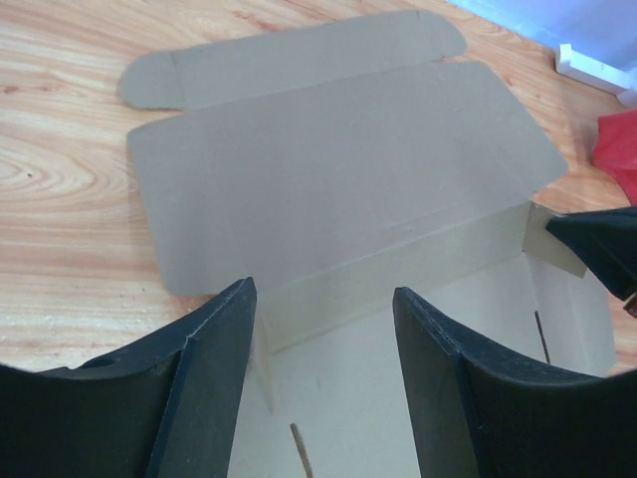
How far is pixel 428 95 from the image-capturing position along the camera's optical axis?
0.407 m

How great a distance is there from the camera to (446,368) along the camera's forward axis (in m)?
0.082

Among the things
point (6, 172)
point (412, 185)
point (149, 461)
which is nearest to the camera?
point (149, 461)

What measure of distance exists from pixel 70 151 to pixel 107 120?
39mm

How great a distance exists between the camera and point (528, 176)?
368 millimetres

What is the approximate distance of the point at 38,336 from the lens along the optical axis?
26.9cm

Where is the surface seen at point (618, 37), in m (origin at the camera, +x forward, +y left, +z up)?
(0.585, -0.447, 0.312)

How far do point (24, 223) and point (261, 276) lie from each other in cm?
17.6

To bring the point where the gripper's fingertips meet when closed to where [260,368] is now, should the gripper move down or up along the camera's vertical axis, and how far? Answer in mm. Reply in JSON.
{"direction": "down", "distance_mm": 84}

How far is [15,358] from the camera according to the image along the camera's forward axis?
262 mm

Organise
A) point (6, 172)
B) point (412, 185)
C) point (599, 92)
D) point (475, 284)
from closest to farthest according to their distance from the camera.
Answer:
1. point (6, 172)
2. point (412, 185)
3. point (475, 284)
4. point (599, 92)

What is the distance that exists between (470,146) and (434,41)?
178mm

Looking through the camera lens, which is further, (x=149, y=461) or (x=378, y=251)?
(x=378, y=251)

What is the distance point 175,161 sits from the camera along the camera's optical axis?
0.327 metres

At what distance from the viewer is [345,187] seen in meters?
0.348

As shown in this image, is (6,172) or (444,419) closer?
(444,419)

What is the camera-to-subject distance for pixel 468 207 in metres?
0.359

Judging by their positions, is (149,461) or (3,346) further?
(3,346)

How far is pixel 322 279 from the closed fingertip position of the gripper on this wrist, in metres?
0.178

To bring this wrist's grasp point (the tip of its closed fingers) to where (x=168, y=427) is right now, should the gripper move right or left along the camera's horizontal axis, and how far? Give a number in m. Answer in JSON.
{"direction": "left", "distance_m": 0.028}

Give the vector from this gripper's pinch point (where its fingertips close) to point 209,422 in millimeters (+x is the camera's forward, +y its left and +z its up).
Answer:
(-55, 27, -26)

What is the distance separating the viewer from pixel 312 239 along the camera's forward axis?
0.330 metres

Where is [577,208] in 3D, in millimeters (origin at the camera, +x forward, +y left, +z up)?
(533, -351, 47)

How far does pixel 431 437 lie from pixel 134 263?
0.901 feet

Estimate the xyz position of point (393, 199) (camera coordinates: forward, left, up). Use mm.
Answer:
(352, -62, 39)

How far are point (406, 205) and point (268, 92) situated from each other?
0.562ft

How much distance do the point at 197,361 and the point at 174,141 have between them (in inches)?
11.37
